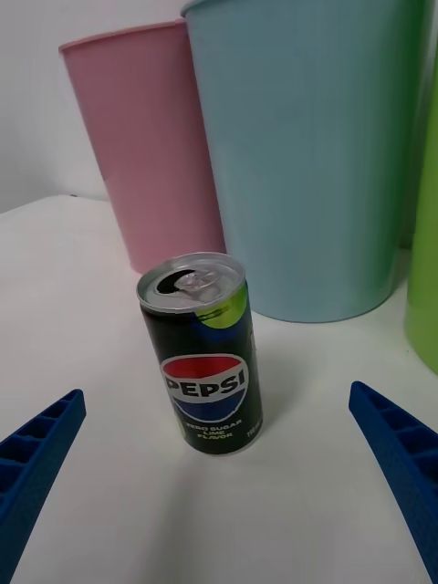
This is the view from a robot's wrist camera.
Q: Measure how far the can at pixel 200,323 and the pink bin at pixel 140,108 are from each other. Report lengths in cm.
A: 22.0 cm
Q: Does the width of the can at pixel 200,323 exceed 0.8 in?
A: yes
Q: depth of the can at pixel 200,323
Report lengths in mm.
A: 153 mm
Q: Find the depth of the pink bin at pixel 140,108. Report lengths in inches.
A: 11.4 in
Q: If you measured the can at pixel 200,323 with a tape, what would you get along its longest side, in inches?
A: 4.4 in
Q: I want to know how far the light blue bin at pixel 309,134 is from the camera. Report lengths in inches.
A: 8.3 in
